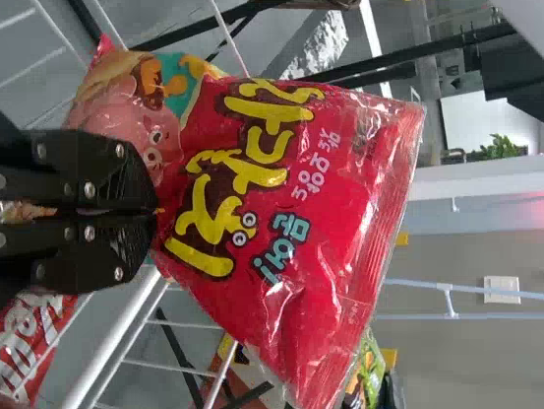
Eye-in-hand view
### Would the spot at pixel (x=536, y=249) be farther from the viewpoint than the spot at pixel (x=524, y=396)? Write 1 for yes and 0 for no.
1

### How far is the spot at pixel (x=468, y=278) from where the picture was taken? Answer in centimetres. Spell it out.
One hundred fifty-one centimetres.

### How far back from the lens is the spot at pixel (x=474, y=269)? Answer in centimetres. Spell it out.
One hundred fifty-two centimetres.

